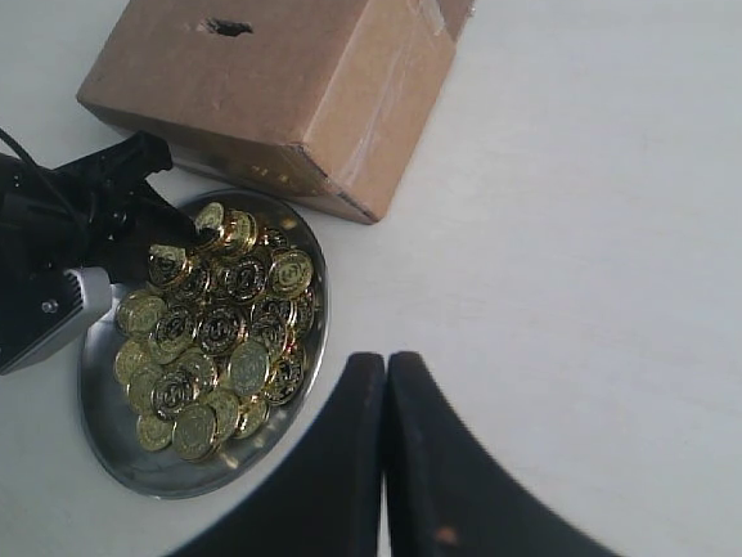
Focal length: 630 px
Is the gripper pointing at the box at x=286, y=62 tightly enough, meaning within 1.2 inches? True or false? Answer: false
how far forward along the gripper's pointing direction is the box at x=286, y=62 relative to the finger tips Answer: 260 millimeters
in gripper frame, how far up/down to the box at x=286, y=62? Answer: 33 millimeters up
